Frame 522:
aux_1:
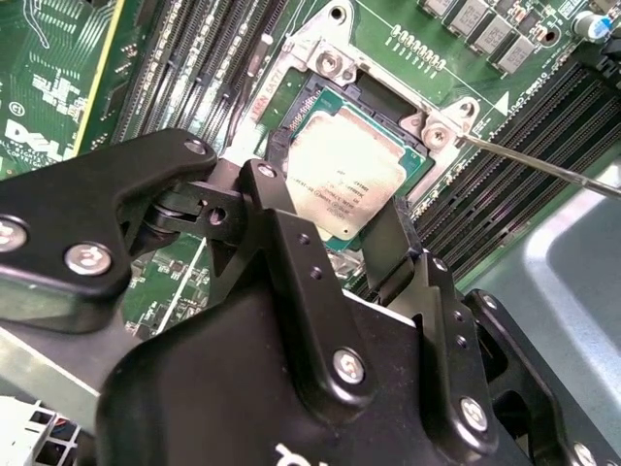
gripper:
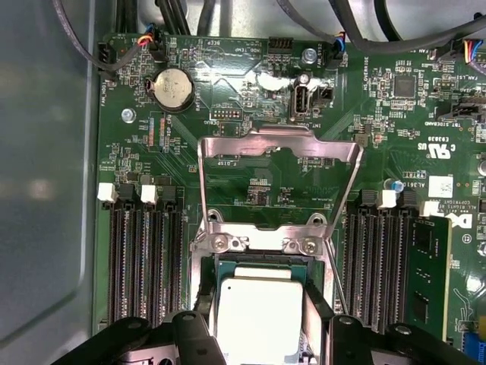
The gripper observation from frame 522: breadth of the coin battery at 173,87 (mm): 22
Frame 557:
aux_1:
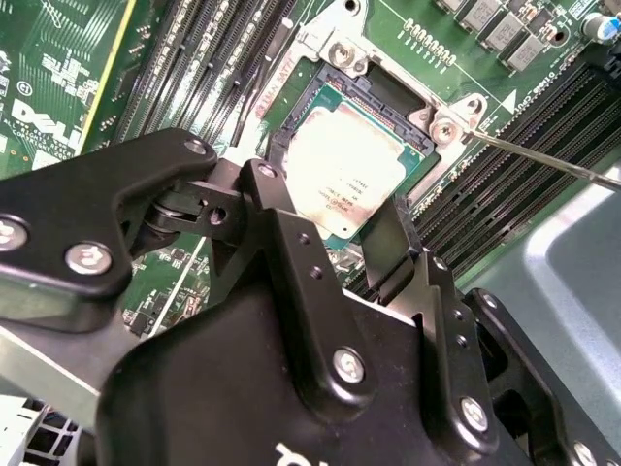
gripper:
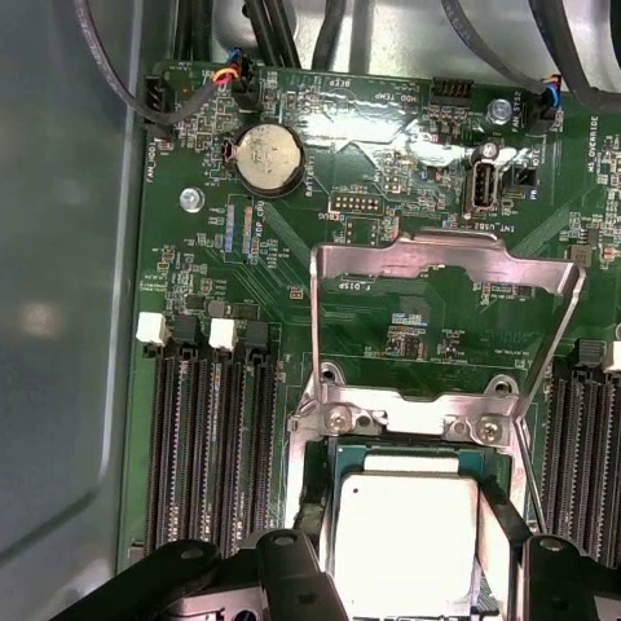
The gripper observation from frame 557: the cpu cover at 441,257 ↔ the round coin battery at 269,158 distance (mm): 74
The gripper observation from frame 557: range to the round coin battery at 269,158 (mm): 155
